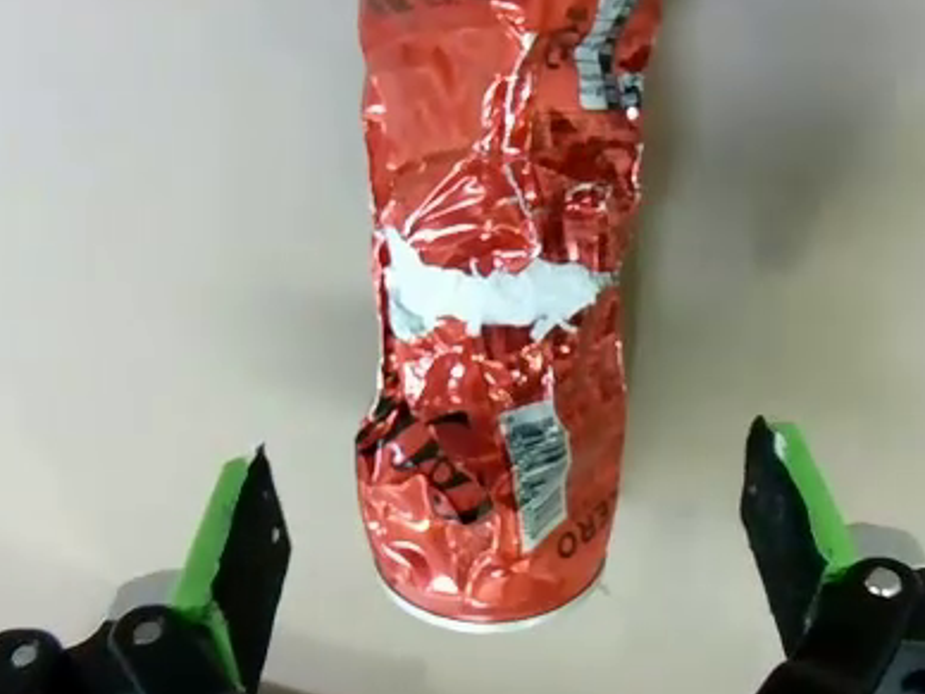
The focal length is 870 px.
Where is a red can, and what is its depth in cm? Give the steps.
Position in the image: (499, 351)
Endpoints: (374, 273), (621, 274)
Size in pixels = sqrt((621 - 374)^2 + (274 - 273)^2) = 247 px
Real size ≈ 4.3 cm
Depth = focal length * real size / size in pixels = 870 * 4.3 / 247 = 15.1 cm
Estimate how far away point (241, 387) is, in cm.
20.1
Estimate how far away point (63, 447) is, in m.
0.224
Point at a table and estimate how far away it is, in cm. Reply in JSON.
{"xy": [3, 101], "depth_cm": 19.7}
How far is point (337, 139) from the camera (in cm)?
17.8
